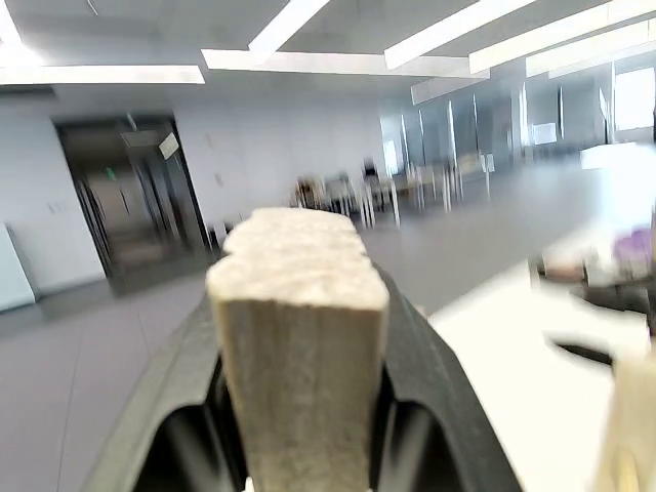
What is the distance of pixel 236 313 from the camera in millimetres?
51

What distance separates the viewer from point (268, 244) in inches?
2.59

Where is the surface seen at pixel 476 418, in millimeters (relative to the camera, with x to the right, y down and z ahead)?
(25, 27, 52)

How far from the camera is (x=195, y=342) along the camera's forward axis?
0.199 ft

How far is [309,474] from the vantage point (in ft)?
0.213

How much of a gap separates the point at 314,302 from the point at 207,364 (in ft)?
0.079

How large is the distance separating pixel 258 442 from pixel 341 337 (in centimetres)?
2.9

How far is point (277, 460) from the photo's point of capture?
0.208 feet

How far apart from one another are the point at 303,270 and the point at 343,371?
20 millimetres

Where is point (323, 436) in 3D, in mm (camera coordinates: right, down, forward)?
(-1, 35, 61)

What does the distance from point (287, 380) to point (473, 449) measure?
0.032 meters

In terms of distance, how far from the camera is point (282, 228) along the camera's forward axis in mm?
74

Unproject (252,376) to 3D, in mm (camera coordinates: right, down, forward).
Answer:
(-14, 21, 56)

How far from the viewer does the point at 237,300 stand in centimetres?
5.1

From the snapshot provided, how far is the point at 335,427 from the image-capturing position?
6.0cm

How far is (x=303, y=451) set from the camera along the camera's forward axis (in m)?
0.063
